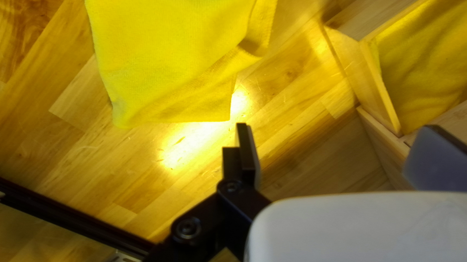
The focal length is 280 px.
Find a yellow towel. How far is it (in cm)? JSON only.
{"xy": [180, 37], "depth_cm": 22.7}
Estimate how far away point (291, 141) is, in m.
0.394
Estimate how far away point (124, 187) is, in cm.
39.7
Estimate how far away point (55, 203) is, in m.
0.390
